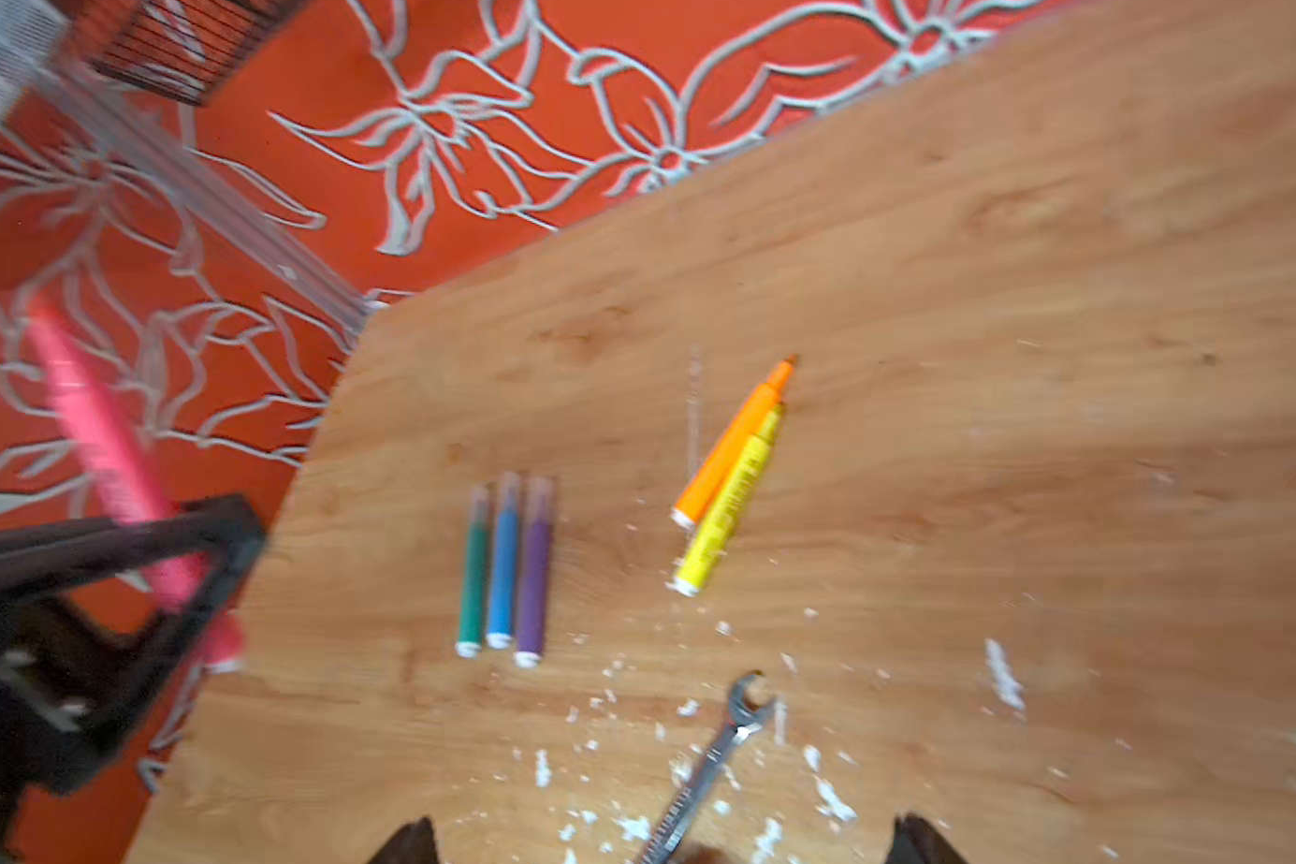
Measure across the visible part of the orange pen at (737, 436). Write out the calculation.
Real span ≈ 12.4 cm
Edges: (678, 525), (793, 355)
Apparent span = sqrt((793 - 678)^2 + (525 - 355)^2) = 205 px
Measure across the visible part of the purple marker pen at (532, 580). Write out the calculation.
Real span ≈ 13.8 cm
Edges: (527, 668), (540, 477)
Apparent span = sqrt((540 - 527)^2 + (668 - 477)^2) = 191 px
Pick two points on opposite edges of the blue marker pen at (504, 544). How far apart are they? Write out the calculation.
Real span ≈ 13.5 cm
Edges: (499, 649), (509, 473)
Apparent span = sqrt((509 - 499)^2 + (649 - 473)^2) = 176 px
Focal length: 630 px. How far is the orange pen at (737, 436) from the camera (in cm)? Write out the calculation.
Depth = focal length * real span / apparent span = 630 * 12.4 / 205 = 38.1 cm
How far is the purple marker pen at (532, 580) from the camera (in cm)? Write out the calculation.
Depth = focal length * real span / apparent span = 630 * 13.8 / 191 = 45.5 cm
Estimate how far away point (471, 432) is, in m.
0.58
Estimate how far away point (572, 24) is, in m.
0.52
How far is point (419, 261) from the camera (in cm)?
77.8
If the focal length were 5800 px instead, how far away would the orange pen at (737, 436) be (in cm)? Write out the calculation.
Depth = focal length * real span / apparent span = 5800 * 12.4 / 205 = 350.8 cm
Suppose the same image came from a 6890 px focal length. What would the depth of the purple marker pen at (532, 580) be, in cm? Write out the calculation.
Depth = focal length * real span / apparent span = 6890 * 13.8 / 191 = 497.8 cm
